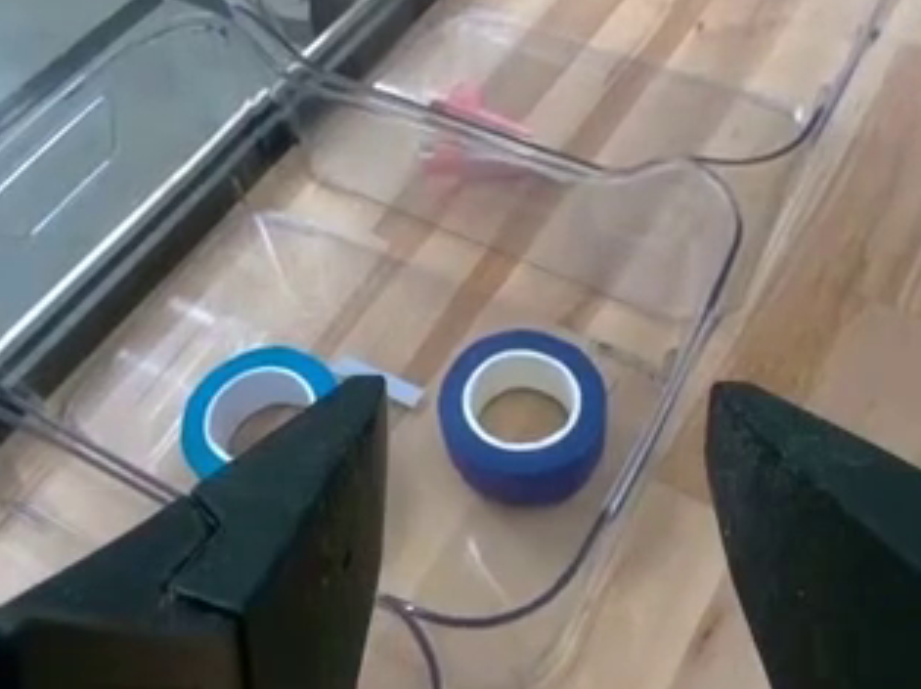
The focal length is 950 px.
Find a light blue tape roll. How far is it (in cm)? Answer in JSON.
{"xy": [268, 379], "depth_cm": 37.0}
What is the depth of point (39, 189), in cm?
36.9
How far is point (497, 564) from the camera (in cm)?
34.3
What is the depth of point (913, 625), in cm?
6.6
